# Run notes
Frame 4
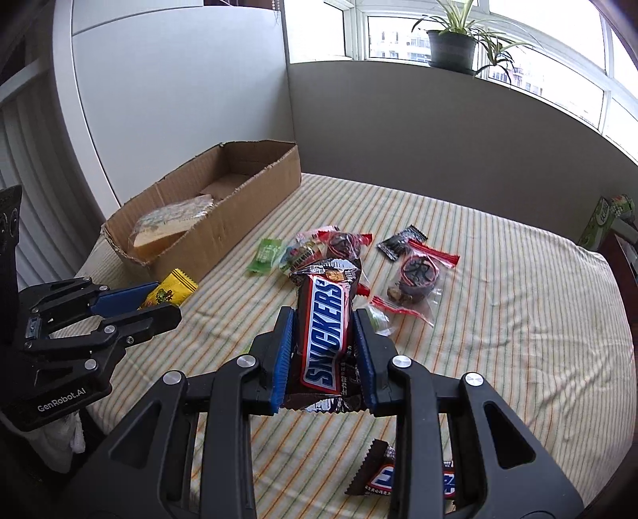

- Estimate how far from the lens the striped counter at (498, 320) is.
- 17.2 centimetres.
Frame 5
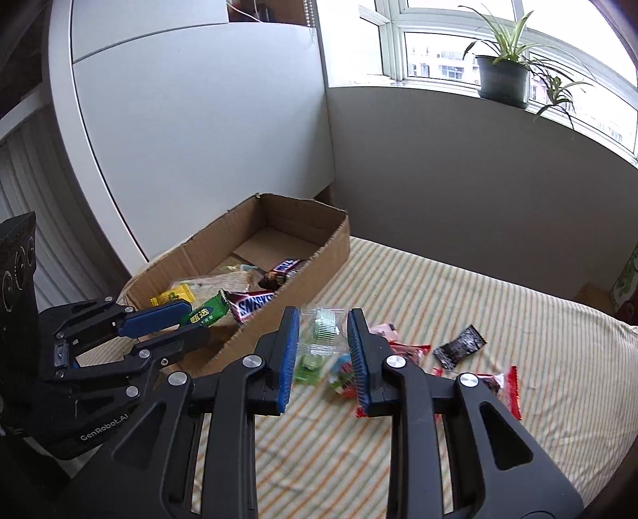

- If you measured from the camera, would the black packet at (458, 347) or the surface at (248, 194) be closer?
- The black packet at (458, 347).
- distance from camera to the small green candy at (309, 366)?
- 20.7 centimetres.
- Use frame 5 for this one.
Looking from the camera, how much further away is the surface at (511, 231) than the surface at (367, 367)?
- 45.9 centimetres.
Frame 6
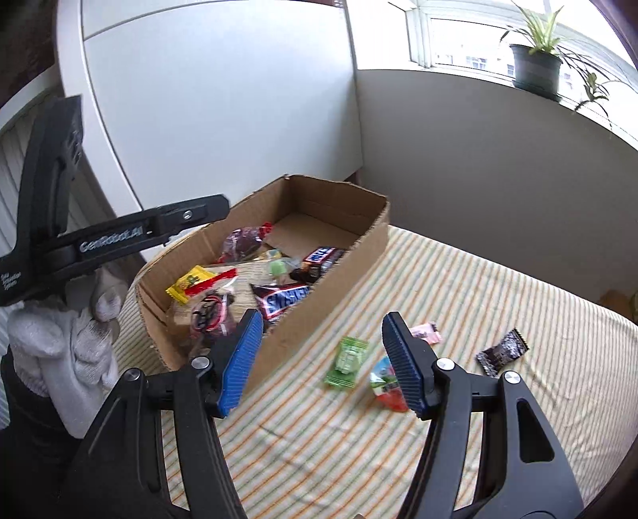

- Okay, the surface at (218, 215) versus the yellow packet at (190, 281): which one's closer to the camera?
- The surface at (218, 215).
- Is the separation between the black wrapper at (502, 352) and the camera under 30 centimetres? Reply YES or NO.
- YES.
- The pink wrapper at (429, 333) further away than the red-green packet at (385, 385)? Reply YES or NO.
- YES.
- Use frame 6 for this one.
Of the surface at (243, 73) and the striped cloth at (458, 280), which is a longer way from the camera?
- The surface at (243, 73).
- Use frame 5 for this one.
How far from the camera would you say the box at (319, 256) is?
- 23.5 centimetres.
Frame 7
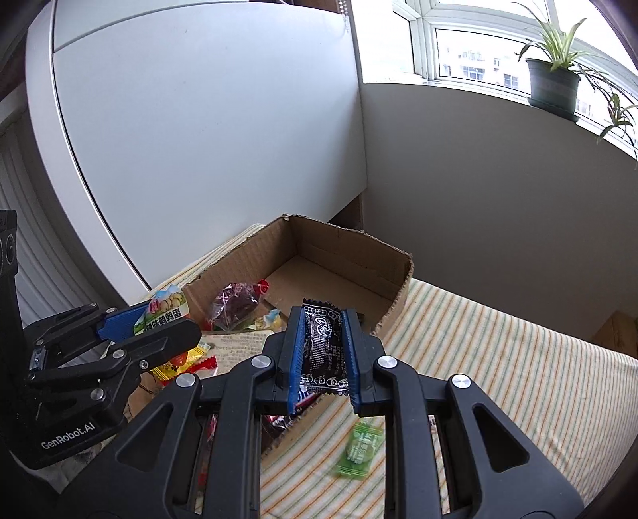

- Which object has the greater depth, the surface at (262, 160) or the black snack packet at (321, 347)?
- The surface at (262, 160).
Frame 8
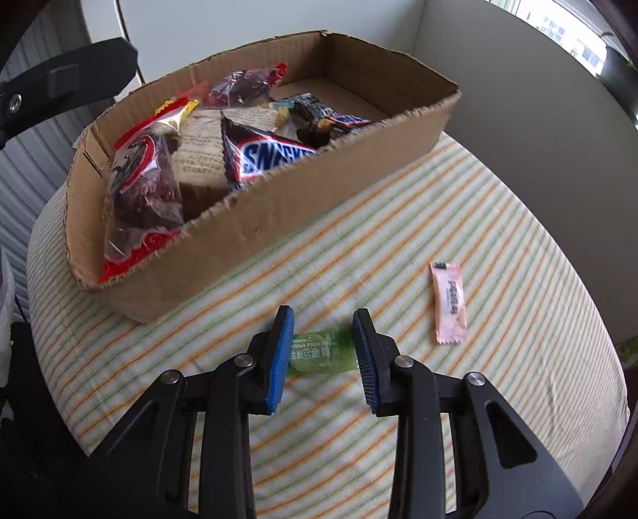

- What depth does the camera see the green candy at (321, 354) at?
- 11.6 centimetres.
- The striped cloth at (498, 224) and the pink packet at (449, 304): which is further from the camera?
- The striped cloth.
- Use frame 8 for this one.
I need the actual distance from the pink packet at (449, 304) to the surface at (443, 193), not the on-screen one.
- 9.2 centimetres.
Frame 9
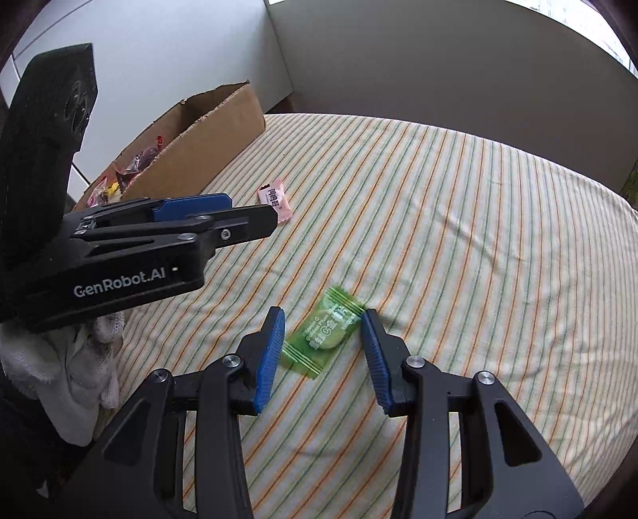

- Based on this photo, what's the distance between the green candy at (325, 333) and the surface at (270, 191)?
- 12.0 centimetres.
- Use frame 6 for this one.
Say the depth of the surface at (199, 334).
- 14.8 centimetres.
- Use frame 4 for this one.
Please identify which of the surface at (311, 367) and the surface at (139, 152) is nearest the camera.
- The surface at (311, 367).
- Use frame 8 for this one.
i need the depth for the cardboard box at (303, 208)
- 13.8 centimetres.
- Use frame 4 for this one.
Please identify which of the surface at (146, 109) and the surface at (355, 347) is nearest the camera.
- The surface at (355, 347).
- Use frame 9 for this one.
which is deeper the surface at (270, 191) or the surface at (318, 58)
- The surface at (318, 58).
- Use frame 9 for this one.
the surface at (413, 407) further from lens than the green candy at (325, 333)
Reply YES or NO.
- NO.
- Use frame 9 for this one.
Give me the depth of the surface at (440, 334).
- 10.9 centimetres.
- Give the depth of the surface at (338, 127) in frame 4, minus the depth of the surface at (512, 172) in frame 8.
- 22.5 centimetres.
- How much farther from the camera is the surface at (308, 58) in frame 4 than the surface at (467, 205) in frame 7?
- 13.1 centimetres.
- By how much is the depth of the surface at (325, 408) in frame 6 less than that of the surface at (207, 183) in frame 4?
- 20.5 centimetres.
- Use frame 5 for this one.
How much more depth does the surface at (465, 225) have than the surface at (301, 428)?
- 45.6 centimetres.
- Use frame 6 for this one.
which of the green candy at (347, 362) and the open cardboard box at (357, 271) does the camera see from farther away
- The open cardboard box.
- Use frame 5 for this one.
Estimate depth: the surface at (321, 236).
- 32.5 centimetres.
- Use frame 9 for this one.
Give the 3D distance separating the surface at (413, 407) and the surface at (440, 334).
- 5.8 centimetres.
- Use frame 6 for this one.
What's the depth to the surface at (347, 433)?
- 14.6 centimetres.
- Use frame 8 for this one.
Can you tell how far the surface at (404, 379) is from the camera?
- 7.3 centimetres.
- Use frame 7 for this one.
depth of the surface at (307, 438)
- 15.2 centimetres.
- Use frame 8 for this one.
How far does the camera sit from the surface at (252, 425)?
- 10.7 centimetres.
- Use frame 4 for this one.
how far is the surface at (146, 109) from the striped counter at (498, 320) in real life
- 59.0 centimetres.
